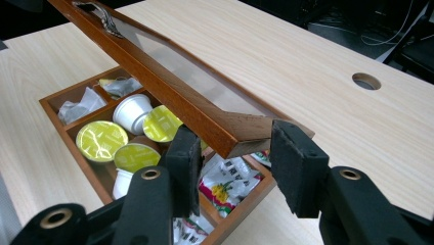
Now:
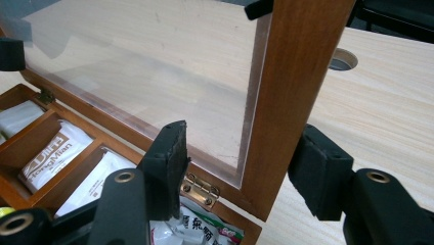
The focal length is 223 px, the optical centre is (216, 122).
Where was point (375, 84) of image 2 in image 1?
[389, 102]
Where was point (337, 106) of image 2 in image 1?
[359, 109]
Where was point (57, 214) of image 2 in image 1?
hidden
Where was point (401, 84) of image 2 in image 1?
[407, 107]
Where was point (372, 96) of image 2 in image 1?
[384, 109]
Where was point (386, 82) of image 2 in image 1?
[397, 103]
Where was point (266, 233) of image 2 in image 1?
hidden
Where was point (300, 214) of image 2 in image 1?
hidden
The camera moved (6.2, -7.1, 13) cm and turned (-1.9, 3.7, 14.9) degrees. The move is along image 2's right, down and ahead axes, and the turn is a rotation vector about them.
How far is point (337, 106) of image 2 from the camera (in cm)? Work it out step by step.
In image 1: (359, 109)
Lens distortion: small
With the camera's turn undone = (359, 109) rotated by (1.9, -3.7, -14.9) degrees = (332, 69)
Shift in y = 69 - 106 = -37 px
Pixels from centre = 69 - 122 = -53 px
Depth = (focal length · move down - pixels from centre · move ahead) / shift = (223 · (-7.1) - (-53) · 13) / (-37) = (-1583.3 - (-689)) / (-37) = -894.3 / (-37) = 24.2 cm
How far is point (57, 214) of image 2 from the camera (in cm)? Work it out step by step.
In image 1: hidden, so can't triangulate
Estimated depth ≈ 14.4 cm
